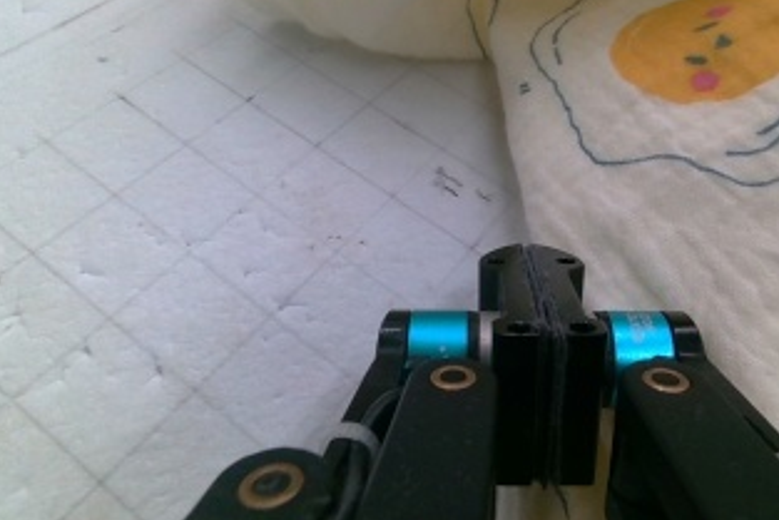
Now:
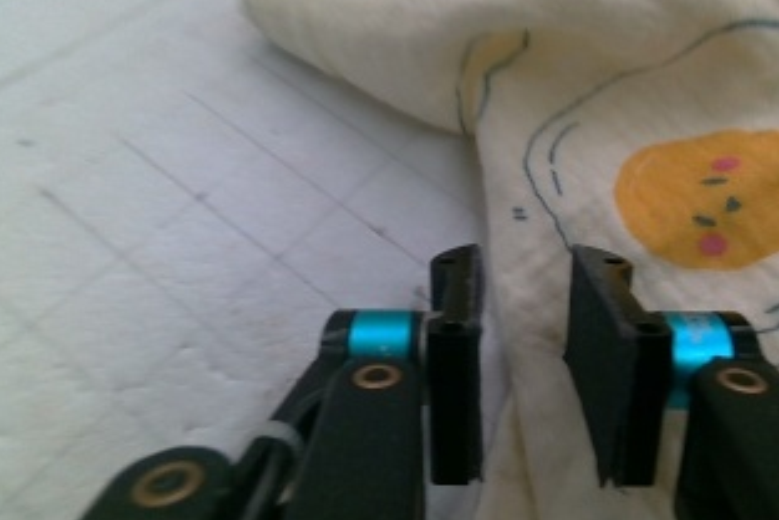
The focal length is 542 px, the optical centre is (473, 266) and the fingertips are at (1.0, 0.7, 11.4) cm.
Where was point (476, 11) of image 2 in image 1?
out of view
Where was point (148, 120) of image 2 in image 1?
[203, 40]
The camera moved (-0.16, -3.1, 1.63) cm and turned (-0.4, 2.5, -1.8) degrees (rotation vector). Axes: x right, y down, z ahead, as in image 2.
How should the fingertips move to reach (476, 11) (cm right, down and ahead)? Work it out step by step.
In image 1: out of view, so can't triangulate
Estimated depth ≈ 11.1 cm
Right of the camera = (x - centre x) × depth / focal length = (476 - 473) × 11.1 / 542 = 0.1 cm
Down from the camera = (y - centre y) × depth / focal length = (11 - 266) × 11.1 / 542 = -5.2 cm
From the fingertips = (right, down, depth) - fingertips = (0.1, -5.2, 11.1) - (1.0, 0.7, 11.4) = (-0.9, -5.9, -0.3) cm
Is that point where the fingertips would close? no
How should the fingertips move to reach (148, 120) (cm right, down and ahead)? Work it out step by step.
In image 1: (203, 40)
Lens distortion: small
Without the rotation = (203, 40) rotated by (0.4, -2.5, 1.8) degrees = (179, 21)
Disparity in y = 21 - 120 = -99 px
Pixels from centre = 21 - 266 = -245 px
Depth = (focal length × move down - pixels from centre × move ahead) / disparity = (542 × (-3.1) - (-245) × 1.63) / (-99) = (-1680.2 - (-399.35)) / (-99) = -1280.85 / (-99) = 12.9 cm
Right of the camera = (x - centre x) × depth / focal length = (148 - 473) × 12.9 / 542 = -7.7 cm
Down from the camera = (y - centre y) × depth / focal length = (120 - 266) × 12.9 / 542 = -3.5 cm
From the fingertips = (right, down, depth) - fingertips = (-7.7, -3.5, 12.9) - (1.0, 0.7, 11.4) = (-8.7, -4.2, 1.5) cm
Is that point where the fingertips would close? no
